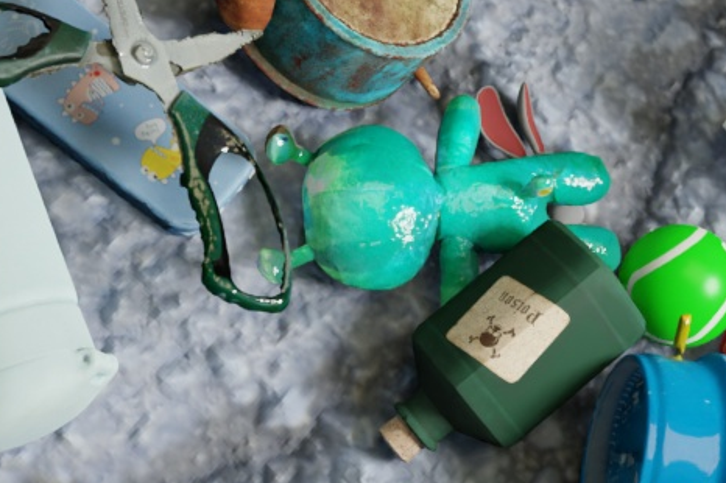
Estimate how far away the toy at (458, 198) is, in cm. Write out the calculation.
Edges: (302, 228), (610, 176)
Physical span: about 15.6 cm
Apparent span = sqrt((610 - 302)^2 + (228 - 176)^2) = 312 px
Focal length: about 1430 px
Depth = focal length * physical span / apparent span = 1430 * 15.6 / 312 = 71.5 cm
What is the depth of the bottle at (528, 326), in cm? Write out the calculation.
Edges: (391, 449), (609, 267)
Physical span: about 13.5 cm
Apparent span = sqrt((609 - 391)^2 + (449 - 267)^2) = 284 px
Depth = focal length * physical span / apparent span = 1430 * 13.5 / 284 = 68.0 cm
